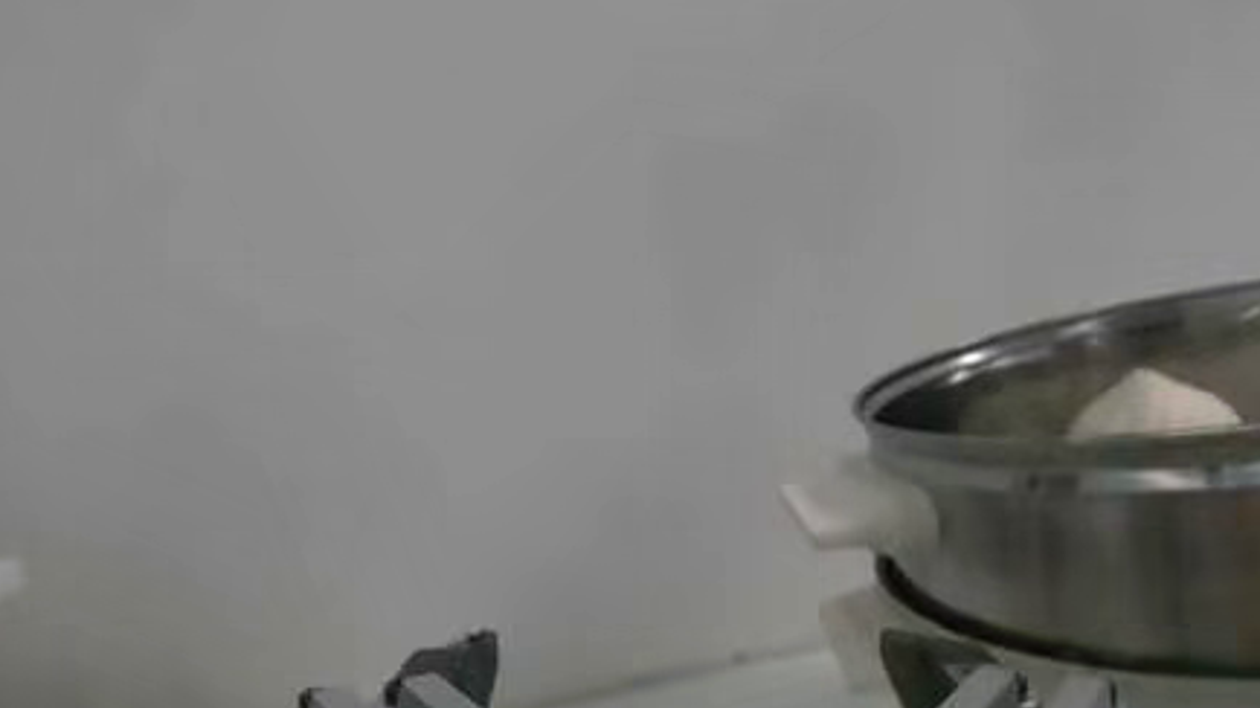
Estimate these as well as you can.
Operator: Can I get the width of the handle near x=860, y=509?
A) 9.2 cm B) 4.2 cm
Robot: B)
